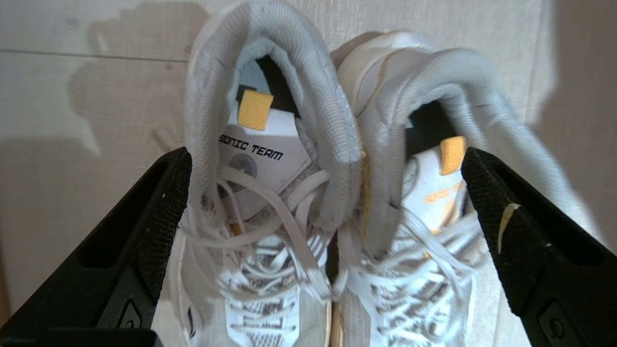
Q: Distance from the spot at pixel (611, 64) to the spot at pixel (396, 18) in centimeters? Just the number.
A: 18.0
Q: Work out how far the spot at pixel (85, 126) is from the camera's viewpoint. Give it in centimeters. Just the number.
A: 24.9
Q: how far away is the spot at pixel (536, 5) from the camera in this shot
Give it in centimeters. Just the number.
A: 27.2
Q: camera to the spot at pixel (2, 25) distance pls
Give it in centimeters. Just the number.
A: 23.0
Q: i need the depth for the spot at pixel (358, 18)
Give it in centimeters. Just the number.
A: 25.8
Q: How far is the spot at pixel (207, 2) from me, looking through this camera in centimeters? Just the number.
A: 24.3
Q: What's the distance from my viewpoint to the spot at pixel (611, 64) in centimeters? Just the number.
A: 28.9
